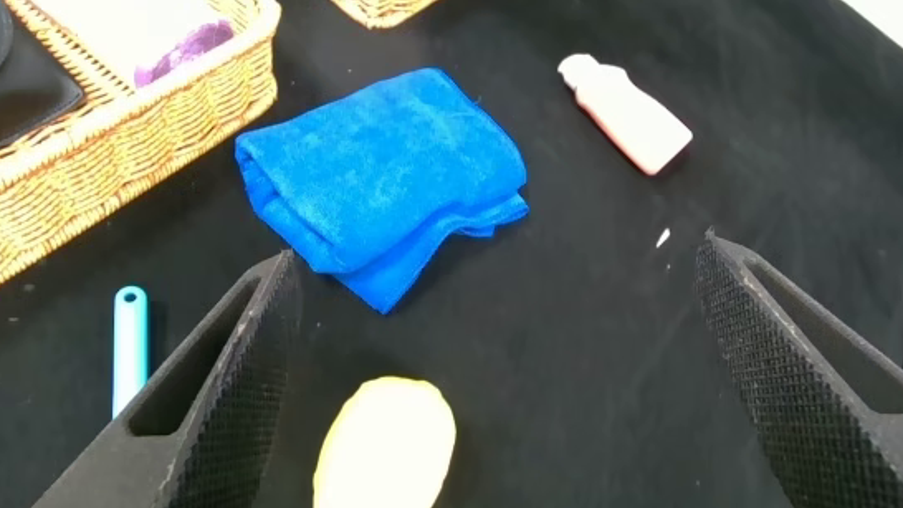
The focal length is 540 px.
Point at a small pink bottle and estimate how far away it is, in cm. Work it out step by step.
Pixel: (625, 111)
Endpoints: (571, 56), (673, 158)
Apparent span = √((673 - 571)² + (158 - 56)²) = 144 px
True span ≈ 11.5 cm
Distance = focal length × true span / apparent span = 540 × 11.5 / 144 = 43.1 cm
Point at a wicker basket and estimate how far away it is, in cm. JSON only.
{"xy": [101, 133], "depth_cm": 25.8}
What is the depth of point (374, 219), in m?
0.295
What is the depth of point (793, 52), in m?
0.556
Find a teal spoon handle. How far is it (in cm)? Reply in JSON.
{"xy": [131, 348], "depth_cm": 26.3}
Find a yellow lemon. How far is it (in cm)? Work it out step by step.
Pixel: (382, 460)
Endpoints: (323, 446), (445, 479)
Apparent span = √((445 - 323)² + (479 - 446)²) = 126 px
True span ≈ 5.9 cm
Distance = focal length × true span / apparent span = 540 × 5.9 / 126 = 25.3 cm
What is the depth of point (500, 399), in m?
0.308
